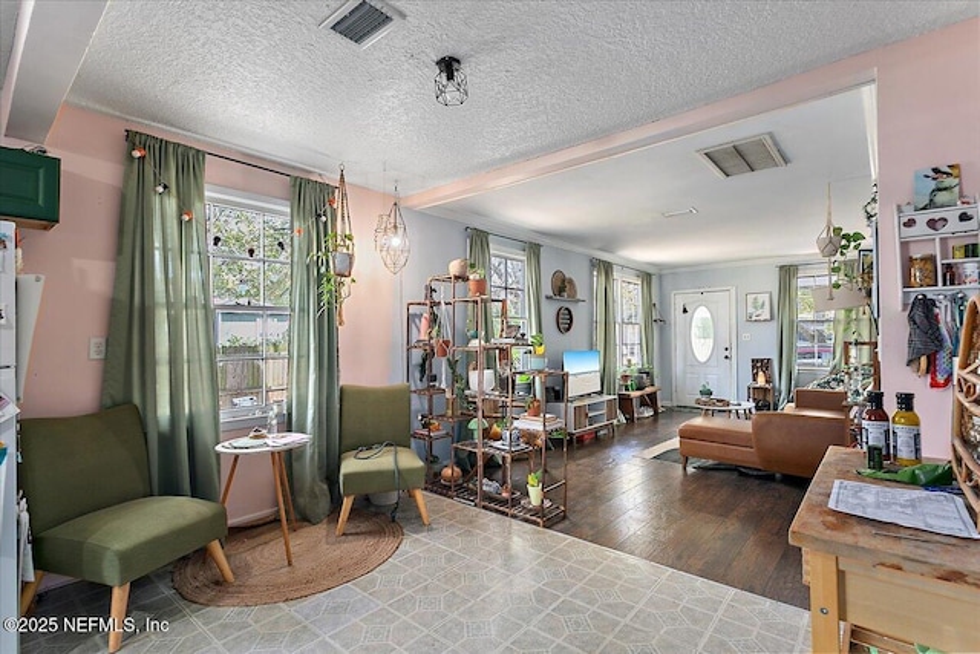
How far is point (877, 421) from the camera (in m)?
1.367
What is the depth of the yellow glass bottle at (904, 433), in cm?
127.6
